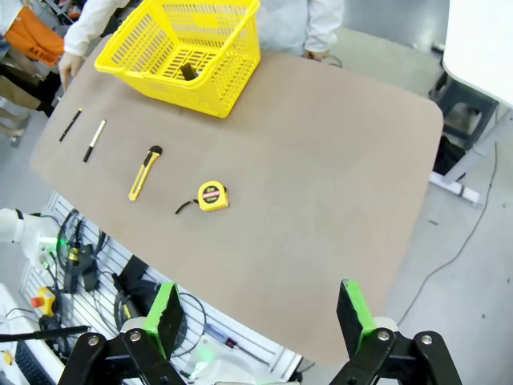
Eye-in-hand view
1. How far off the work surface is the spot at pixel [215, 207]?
1.5 centimetres
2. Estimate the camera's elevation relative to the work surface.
55.0 centimetres
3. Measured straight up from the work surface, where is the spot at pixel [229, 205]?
0.0 centimetres
